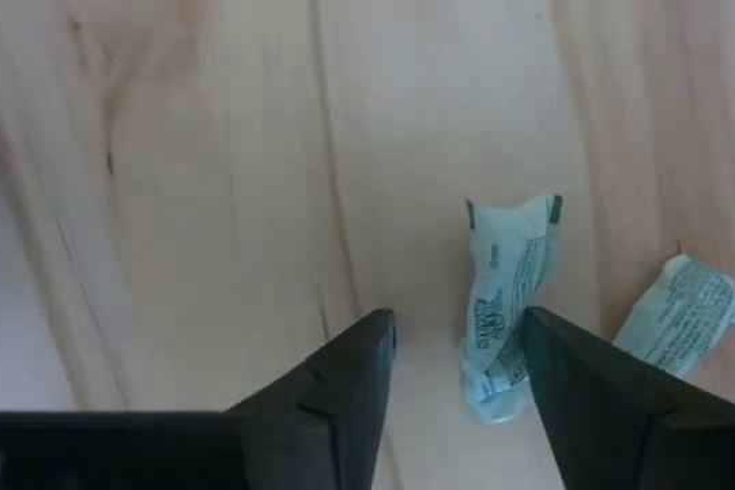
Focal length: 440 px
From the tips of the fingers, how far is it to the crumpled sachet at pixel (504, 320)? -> The crumpled sachet at pixel (504, 320) is 1.2 cm away.
